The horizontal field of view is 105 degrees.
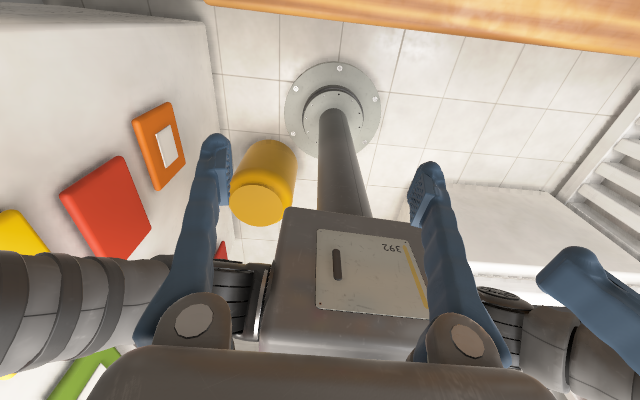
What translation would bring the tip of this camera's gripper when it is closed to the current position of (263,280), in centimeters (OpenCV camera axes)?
(-8.7, 14.2, 19.4)

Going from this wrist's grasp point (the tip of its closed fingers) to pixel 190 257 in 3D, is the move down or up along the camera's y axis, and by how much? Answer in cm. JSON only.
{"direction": "down", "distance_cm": 4.2}

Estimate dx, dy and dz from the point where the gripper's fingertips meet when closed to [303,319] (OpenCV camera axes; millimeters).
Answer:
(-25, 178, 149)

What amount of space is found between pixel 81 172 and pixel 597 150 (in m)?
2.376

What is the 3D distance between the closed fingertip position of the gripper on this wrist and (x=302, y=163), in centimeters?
145.8

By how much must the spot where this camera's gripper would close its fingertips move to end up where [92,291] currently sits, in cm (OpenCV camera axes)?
(-20.5, 10.4, 4.6)

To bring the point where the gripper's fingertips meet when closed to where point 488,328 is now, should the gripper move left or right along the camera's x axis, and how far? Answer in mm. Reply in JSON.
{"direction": "right", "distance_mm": 50}

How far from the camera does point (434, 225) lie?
0.414 ft

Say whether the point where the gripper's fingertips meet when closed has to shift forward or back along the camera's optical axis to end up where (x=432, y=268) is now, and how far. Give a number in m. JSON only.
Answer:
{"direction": "back", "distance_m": 0.062}

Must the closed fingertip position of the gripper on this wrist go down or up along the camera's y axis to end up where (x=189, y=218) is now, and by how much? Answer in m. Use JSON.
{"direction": "down", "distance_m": 0.030}

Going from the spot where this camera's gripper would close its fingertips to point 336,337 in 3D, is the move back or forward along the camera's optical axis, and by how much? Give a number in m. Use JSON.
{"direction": "forward", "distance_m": 0.139}

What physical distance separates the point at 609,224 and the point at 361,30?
1.765 m

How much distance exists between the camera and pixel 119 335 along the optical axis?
0.803 ft

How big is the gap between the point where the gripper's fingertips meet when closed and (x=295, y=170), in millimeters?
1324

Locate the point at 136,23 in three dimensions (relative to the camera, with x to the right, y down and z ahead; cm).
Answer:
(-55.1, -53.0, 74.7)

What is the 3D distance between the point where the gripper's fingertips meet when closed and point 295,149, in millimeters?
1420

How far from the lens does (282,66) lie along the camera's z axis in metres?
1.288

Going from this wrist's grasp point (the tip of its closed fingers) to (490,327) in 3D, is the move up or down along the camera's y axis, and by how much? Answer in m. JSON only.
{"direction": "down", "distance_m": 0.063}

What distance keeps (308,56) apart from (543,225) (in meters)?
1.568

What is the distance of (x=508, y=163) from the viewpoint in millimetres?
1606
